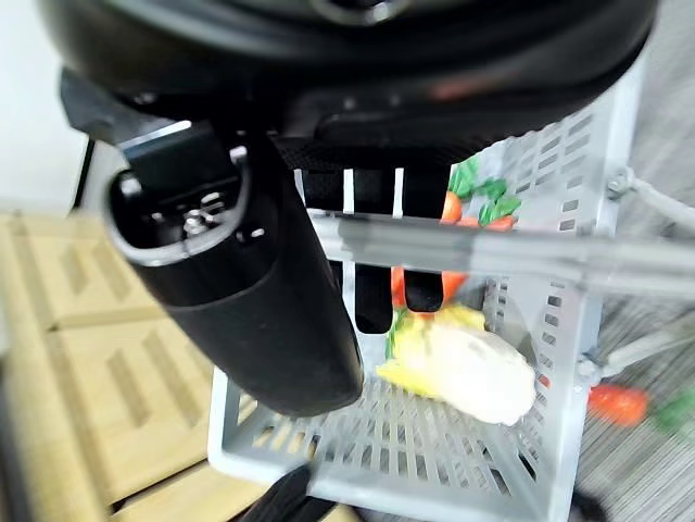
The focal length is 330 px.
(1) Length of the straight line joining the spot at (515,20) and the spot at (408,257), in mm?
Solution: I'd say 89 mm.
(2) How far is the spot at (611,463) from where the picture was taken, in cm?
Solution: 51.9 cm.
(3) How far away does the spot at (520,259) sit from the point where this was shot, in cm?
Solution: Maybe 12.1 cm.
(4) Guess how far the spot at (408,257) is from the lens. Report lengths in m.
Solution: Close to 0.125 m.
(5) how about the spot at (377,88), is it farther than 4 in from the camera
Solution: no
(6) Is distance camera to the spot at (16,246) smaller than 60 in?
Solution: yes
